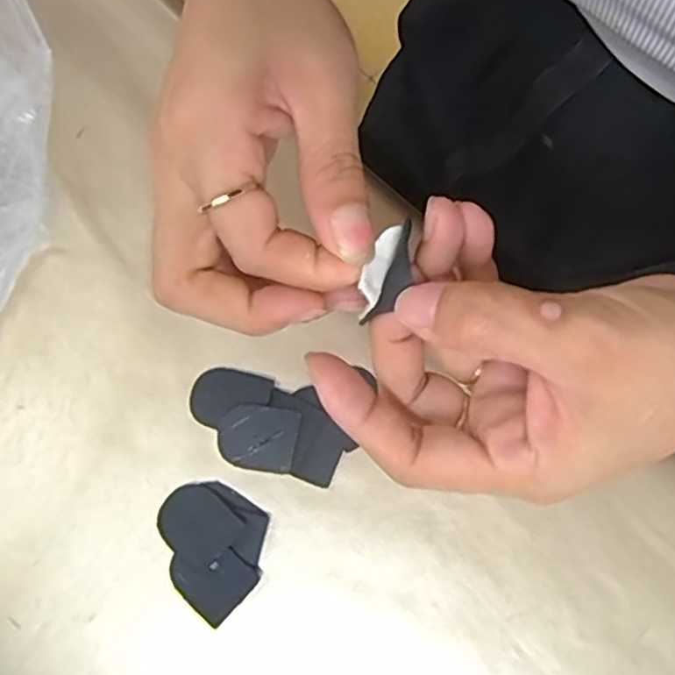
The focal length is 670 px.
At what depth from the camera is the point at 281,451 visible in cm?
28.9

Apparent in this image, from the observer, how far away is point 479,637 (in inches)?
10.94

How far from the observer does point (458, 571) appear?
28.4cm

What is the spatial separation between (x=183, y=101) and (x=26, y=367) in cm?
17.1

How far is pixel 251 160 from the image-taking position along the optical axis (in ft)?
0.63

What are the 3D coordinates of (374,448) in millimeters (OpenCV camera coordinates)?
(11, 32, 196)

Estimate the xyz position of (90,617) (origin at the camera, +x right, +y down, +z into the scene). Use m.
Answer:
(-0.102, 0.116, 0.285)

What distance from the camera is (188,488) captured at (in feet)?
0.96

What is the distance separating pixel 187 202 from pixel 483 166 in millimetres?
232

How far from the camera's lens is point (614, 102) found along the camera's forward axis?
0.35m

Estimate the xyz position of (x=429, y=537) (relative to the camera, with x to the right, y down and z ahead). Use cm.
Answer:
(3.9, 8.5, 28.6)

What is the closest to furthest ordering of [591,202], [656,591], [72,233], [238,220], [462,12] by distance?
[238,220] < [656,591] < [72,233] < [591,202] < [462,12]

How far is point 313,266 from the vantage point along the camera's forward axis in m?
0.20

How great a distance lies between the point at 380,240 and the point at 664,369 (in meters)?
0.09

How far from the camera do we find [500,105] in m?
0.39

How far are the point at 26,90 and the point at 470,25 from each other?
0.27 metres

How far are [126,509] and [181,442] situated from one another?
3.6 centimetres

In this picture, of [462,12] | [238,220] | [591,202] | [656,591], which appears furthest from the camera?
[462,12]

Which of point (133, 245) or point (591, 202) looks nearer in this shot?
point (133, 245)

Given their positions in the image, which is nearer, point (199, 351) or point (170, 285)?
point (170, 285)

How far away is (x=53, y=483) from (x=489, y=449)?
0.649 feet

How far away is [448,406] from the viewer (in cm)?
21.2

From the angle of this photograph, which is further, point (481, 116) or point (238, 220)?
point (481, 116)
